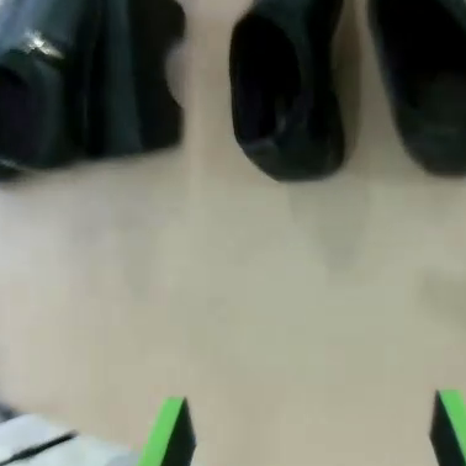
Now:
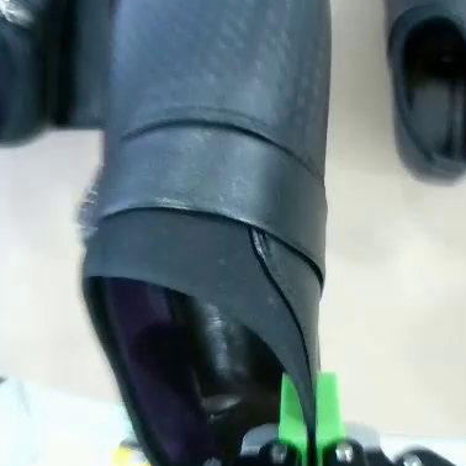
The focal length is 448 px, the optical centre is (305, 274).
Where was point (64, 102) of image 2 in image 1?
[99, 136]
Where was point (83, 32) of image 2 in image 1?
[112, 69]
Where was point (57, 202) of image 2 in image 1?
[107, 240]
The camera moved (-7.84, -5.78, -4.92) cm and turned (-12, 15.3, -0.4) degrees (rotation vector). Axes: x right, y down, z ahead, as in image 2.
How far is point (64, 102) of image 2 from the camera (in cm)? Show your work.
In image 1: (99, 136)
Lens distortion: too large to triangulate
Estimated depth ≈ 33.8 cm
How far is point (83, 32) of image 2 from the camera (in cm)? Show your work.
In image 1: (112, 69)
Lens distortion: too large to triangulate
Estimated depth ≈ 30.8 cm
